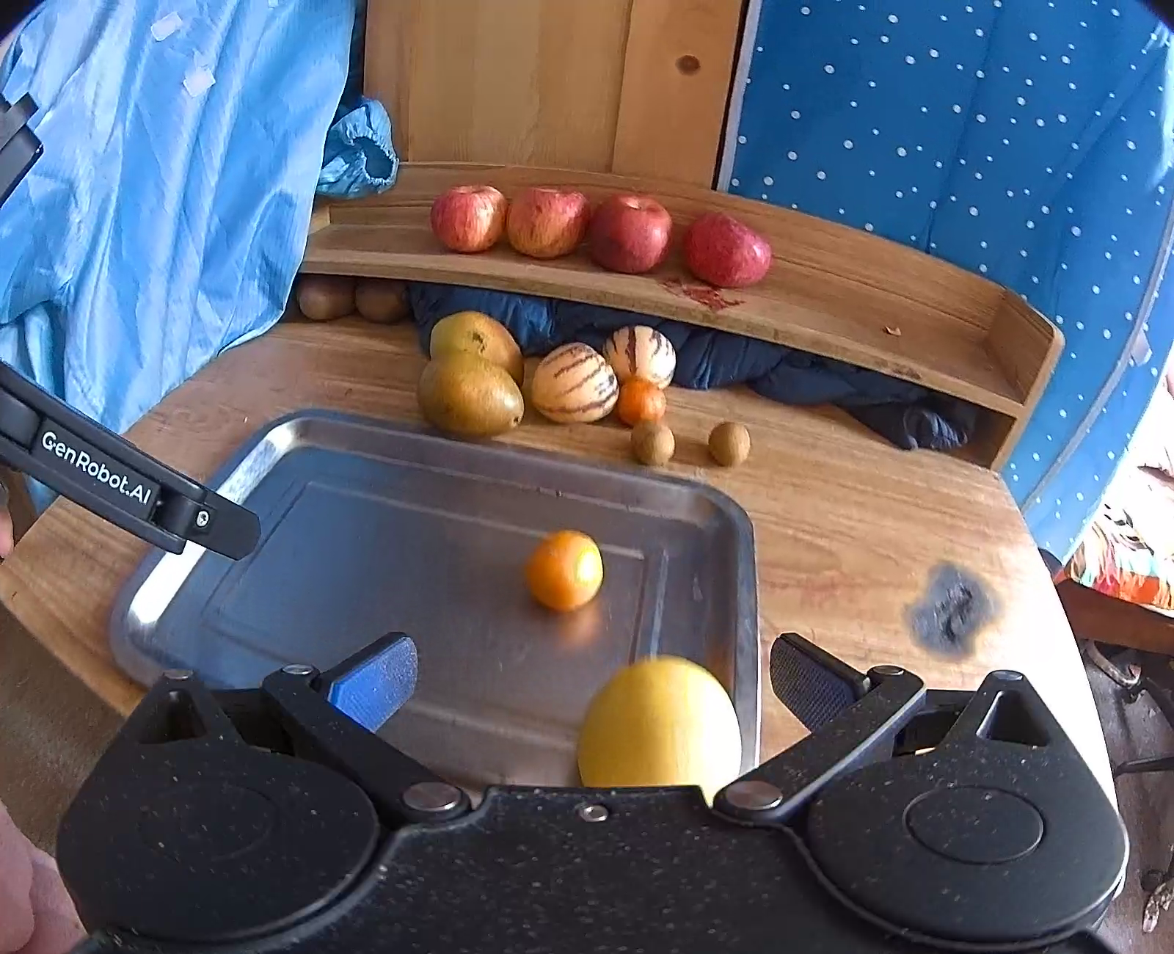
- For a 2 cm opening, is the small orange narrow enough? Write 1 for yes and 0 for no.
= 0
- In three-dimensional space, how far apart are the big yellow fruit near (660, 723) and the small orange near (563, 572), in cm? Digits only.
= 8.8
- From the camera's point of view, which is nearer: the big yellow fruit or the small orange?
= big yellow fruit
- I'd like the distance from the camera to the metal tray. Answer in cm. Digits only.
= 26.4
